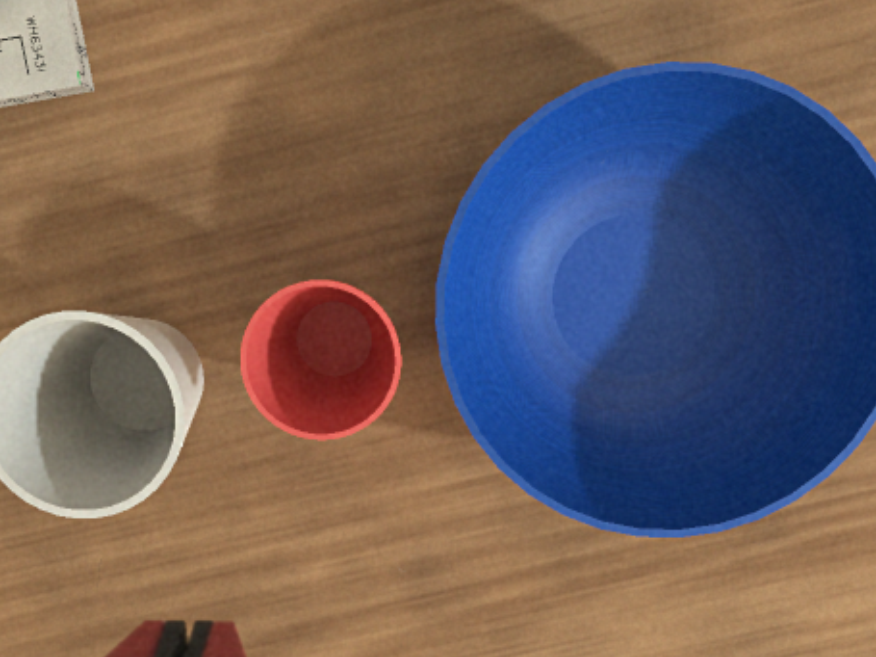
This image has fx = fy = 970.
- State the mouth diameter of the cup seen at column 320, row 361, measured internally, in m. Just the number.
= 0.052
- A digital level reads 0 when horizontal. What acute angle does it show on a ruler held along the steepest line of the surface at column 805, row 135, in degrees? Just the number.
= 74
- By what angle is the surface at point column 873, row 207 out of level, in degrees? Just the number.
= 81
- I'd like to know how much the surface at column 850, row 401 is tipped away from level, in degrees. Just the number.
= 77
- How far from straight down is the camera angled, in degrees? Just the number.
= 6
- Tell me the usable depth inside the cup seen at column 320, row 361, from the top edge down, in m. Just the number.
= 0.065
